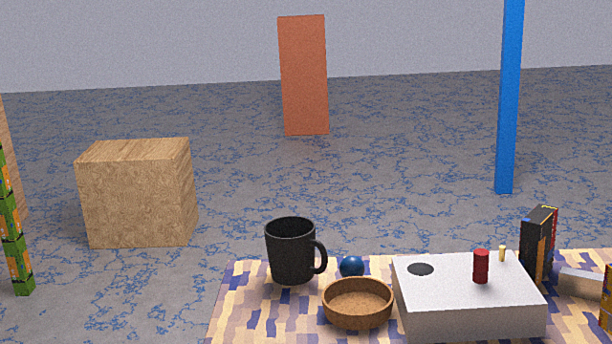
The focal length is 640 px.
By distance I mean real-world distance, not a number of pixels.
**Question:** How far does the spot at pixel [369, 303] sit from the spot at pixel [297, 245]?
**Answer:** 135mm

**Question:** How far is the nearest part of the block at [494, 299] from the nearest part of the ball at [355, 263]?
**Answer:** 42mm

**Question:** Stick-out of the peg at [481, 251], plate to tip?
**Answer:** 44mm

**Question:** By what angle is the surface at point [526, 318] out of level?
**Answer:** 90 degrees

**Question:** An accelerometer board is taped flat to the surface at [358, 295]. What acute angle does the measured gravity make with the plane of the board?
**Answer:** 87 degrees

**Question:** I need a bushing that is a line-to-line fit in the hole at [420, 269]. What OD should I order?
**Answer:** 39mm

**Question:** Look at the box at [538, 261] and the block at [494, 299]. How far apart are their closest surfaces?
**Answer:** 7mm

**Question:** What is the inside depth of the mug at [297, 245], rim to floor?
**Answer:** 78mm

